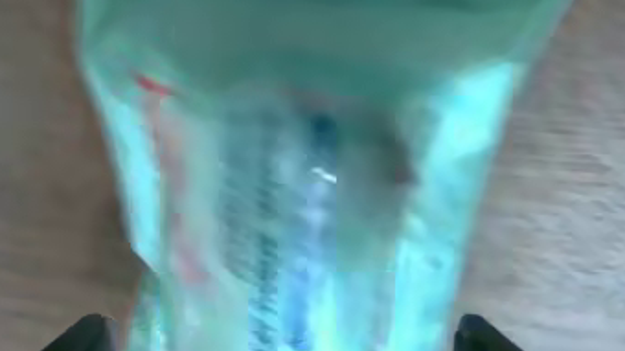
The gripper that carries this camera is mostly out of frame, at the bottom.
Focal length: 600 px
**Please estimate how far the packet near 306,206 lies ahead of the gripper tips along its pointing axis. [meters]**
0.009 meters more.

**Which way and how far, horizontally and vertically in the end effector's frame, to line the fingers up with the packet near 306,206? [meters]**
Move the gripper 0.005 meters right and 0.021 meters up.

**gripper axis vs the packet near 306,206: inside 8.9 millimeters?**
Nope.

